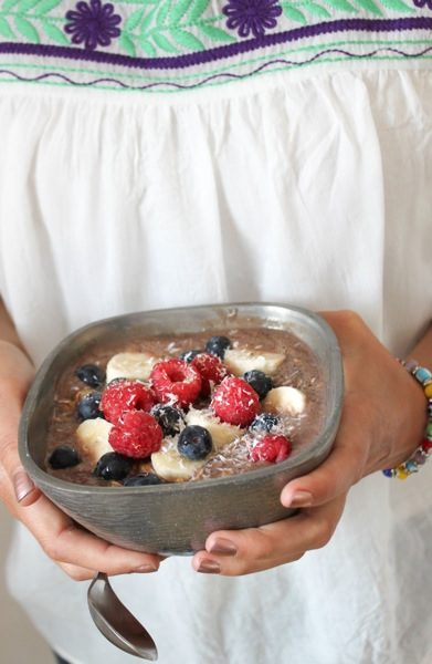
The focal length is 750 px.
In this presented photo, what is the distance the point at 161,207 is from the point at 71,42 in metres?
0.15

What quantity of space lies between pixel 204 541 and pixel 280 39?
1.22ft

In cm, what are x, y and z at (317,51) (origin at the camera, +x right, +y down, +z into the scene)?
(8, -21, 57)

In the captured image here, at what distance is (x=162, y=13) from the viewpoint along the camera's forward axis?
0.58 metres

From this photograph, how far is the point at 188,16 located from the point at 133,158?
12 centimetres

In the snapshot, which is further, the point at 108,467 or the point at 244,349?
the point at 244,349

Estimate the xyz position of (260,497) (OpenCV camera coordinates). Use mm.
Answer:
(25, 94, 426)

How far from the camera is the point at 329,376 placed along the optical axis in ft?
1.65

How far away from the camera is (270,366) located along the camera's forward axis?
21.4 inches

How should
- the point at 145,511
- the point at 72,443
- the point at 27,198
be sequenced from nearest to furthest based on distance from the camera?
the point at 145,511
the point at 72,443
the point at 27,198

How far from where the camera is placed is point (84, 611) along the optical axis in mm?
757

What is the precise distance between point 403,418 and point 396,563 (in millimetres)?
196

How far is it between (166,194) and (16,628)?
742mm

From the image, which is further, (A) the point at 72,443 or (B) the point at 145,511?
(A) the point at 72,443

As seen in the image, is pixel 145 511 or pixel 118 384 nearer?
pixel 145 511

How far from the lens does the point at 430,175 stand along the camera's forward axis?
1.92 ft

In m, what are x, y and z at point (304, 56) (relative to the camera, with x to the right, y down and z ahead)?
(0.07, -0.21, 0.57)

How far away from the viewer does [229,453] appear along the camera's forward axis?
0.47 m

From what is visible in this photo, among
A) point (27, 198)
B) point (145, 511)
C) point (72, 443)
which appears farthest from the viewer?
point (27, 198)

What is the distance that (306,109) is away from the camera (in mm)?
569

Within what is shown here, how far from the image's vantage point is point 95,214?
60cm

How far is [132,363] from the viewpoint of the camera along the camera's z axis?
561 mm
